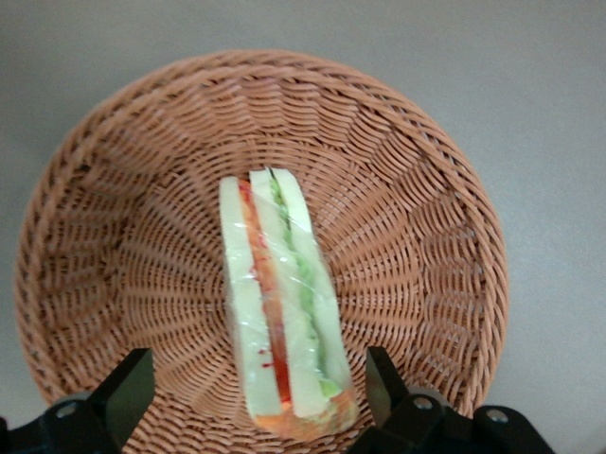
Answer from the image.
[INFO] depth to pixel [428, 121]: 0.200m
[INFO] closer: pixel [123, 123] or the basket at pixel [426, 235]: pixel [123, 123]
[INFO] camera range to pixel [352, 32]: 0.243m
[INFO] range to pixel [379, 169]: 0.243m
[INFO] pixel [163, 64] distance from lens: 0.249m
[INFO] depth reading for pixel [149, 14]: 0.245m
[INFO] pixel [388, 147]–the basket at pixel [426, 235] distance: 0.066m
